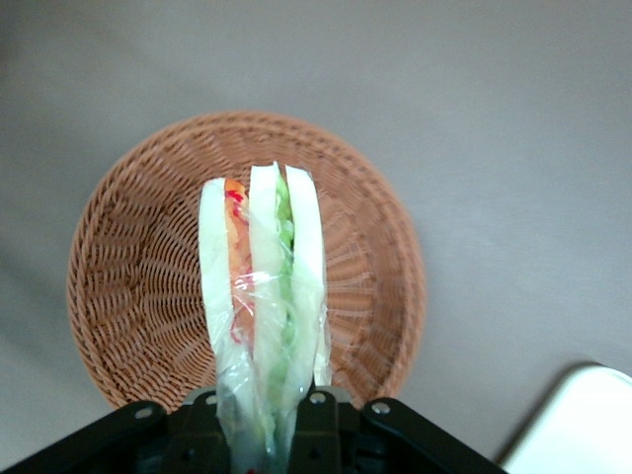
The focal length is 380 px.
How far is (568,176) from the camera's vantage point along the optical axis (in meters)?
0.333

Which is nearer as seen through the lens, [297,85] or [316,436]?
[316,436]

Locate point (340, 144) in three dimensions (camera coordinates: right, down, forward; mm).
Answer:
(17, -75, 294)

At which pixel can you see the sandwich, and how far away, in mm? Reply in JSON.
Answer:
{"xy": [263, 297], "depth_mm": 132}

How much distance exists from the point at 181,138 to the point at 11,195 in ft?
0.680

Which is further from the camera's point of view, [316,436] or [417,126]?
[417,126]

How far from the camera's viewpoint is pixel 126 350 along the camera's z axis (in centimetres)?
33.9

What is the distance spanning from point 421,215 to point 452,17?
0.570ft

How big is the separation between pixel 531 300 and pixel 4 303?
19.99 inches

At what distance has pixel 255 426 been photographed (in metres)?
0.113

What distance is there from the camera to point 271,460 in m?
0.112

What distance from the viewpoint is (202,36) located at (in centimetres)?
34.7

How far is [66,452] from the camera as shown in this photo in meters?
0.093

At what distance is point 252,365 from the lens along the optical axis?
0.402 ft

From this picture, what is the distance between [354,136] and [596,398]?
320 mm

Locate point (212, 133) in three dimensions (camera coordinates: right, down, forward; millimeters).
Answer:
(-85, -87, 307)

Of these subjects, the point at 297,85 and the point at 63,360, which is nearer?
the point at 297,85

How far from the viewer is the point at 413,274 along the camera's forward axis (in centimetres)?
29.8
